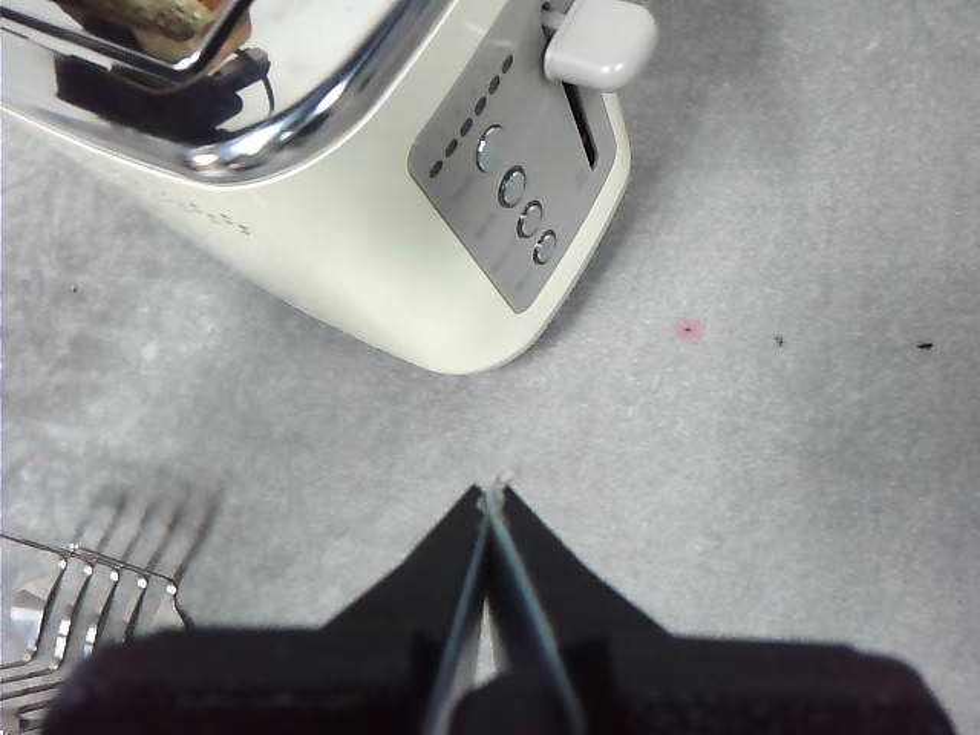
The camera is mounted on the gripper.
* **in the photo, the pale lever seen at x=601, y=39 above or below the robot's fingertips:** Above
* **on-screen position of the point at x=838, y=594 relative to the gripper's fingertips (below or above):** Below
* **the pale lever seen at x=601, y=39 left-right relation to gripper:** Right
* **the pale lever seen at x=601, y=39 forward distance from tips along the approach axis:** 102 mm
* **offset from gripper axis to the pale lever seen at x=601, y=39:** Right: 29 mm and up: 88 mm
